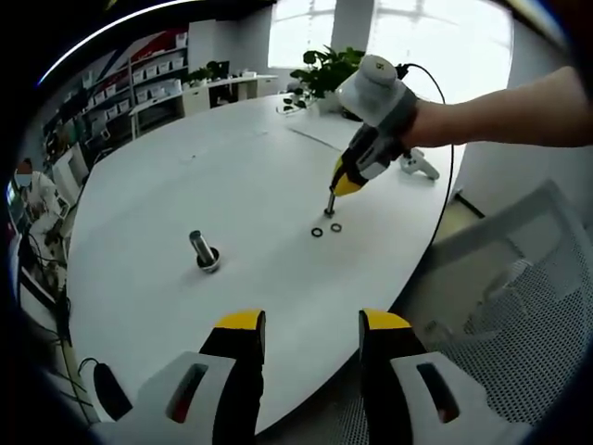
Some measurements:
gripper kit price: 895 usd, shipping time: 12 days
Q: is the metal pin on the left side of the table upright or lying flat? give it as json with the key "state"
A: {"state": "upright"}
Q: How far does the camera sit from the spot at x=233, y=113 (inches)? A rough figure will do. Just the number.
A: 31
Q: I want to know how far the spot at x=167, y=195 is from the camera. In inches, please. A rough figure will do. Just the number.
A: 14
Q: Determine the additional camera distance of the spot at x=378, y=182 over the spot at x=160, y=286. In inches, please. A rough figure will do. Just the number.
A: 9
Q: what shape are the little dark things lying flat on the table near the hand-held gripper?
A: small rings
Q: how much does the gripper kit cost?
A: the gripper kit costs 895 usd.
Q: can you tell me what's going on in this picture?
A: someone's arm is reaching in with a yellow-tipped gripper to handle a small metal part on a white table, while another gripper's yellow-tipped fingers show at the bottom, in a room with shelves, a plant and bright windows.
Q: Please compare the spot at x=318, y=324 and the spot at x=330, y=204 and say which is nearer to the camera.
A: spot at x=318, y=324
